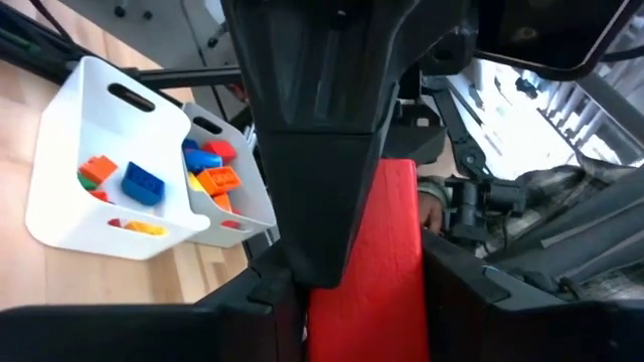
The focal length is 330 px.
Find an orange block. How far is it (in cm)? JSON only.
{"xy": [97, 169], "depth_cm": 32.7}
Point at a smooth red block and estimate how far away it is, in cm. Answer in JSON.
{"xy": [367, 321], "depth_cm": 8.0}
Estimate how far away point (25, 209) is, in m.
0.28
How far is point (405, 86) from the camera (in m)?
0.15
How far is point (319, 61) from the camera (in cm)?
6.3
